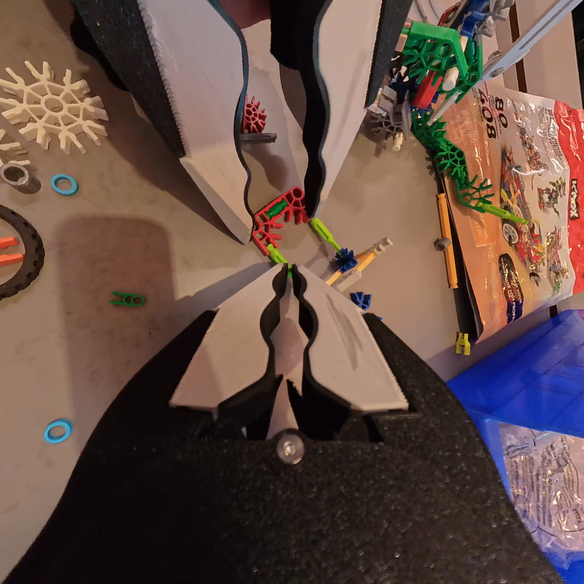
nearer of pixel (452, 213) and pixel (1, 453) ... pixel (1, 453)
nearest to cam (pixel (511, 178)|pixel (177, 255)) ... pixel (177, 255)
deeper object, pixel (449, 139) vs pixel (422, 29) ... pixel (449, 139)
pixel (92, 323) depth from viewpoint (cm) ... 12
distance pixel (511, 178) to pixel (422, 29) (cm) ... 23
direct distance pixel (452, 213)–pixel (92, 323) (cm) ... 27
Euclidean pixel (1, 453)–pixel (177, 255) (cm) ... 11
